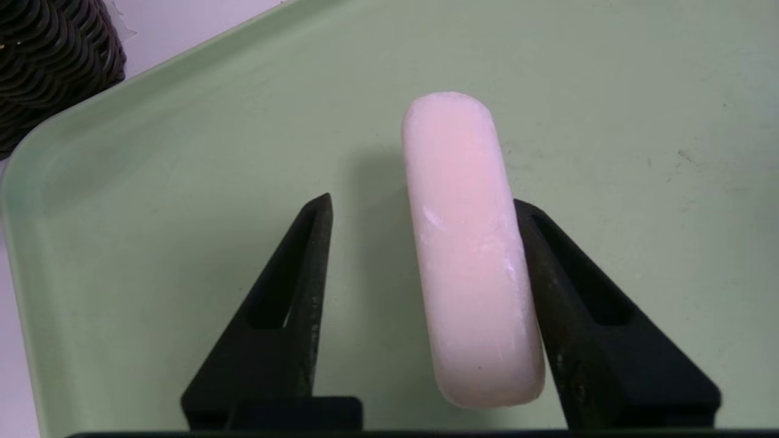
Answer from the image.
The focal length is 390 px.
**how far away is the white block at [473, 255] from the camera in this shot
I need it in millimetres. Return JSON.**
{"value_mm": 95}

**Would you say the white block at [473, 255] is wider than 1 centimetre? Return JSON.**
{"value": true}

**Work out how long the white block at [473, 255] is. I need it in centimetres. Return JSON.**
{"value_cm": 8.2}

